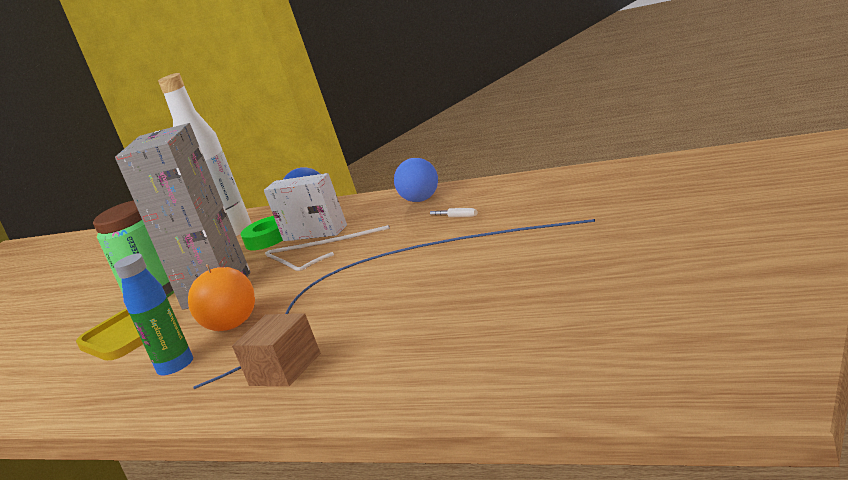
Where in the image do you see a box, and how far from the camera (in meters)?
[305, 207], 1.384 meters

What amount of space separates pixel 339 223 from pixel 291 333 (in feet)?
1.166

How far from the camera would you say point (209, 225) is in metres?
1.278

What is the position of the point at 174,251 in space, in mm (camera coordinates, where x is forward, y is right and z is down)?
(1281, -293, 14)

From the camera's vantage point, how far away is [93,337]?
131.4 cm

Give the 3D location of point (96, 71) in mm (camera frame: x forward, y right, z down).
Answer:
(3865, -1161, -597)

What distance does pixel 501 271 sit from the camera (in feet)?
3.732

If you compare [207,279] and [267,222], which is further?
[267,222]

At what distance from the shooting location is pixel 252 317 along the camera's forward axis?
1.229 meters

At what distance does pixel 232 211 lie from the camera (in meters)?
1.497

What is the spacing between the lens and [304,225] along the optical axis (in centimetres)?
139.9

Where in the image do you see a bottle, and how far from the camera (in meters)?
(153, 316), 1.133 meters

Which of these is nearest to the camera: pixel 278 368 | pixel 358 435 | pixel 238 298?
pixel 358 435

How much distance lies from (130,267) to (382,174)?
10.806ft

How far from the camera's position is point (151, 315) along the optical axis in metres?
1.132

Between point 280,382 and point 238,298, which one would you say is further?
point 238,298

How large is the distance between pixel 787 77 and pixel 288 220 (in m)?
3.029

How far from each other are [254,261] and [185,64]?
2.453m

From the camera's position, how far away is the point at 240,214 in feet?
4.943
